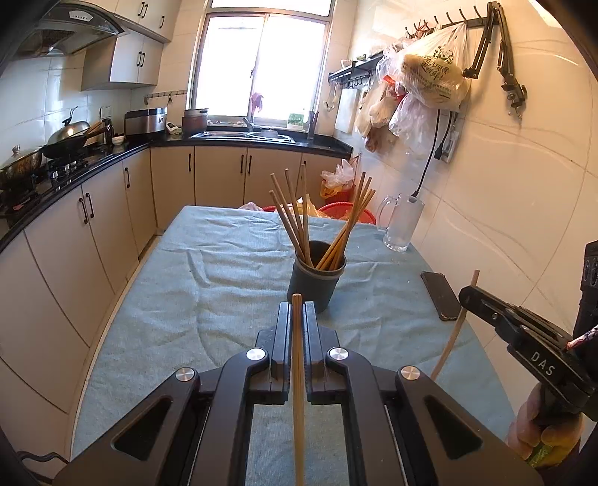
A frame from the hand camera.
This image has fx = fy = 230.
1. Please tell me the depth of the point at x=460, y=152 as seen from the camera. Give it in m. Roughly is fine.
0.6
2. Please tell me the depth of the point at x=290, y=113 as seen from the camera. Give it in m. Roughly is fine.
1.8
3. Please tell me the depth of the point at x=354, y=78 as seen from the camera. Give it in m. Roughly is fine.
1.3
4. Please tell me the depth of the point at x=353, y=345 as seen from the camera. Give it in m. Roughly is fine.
0.3
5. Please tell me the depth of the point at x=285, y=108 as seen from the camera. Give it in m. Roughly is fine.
1.8
